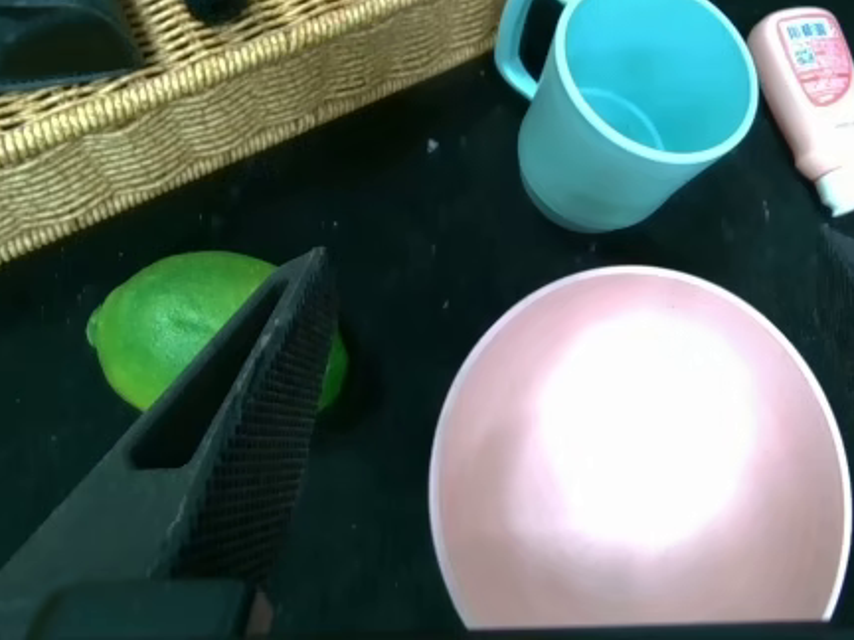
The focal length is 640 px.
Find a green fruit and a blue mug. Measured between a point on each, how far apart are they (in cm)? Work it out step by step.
Green fruit: pixel (169, 307), depth ≈ 20.5 cm
Blue mug: pixel (643, 95), depth ≈ 29.8 cm
Gap in the image plane ≈ 19.6 cm
Depth gap = 29.8 - 20.5 = 9.3 cm
Distance = sqrt(gap in the image plane^2 + depth gap^2) = sqrt(19.6^2 + 9.3^2) = 21.7 cm
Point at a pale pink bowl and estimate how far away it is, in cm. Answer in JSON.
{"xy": [643, 502], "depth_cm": 27.3}
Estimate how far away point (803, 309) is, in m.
0.33
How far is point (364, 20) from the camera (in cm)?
24.4
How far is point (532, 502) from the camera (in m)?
0.26
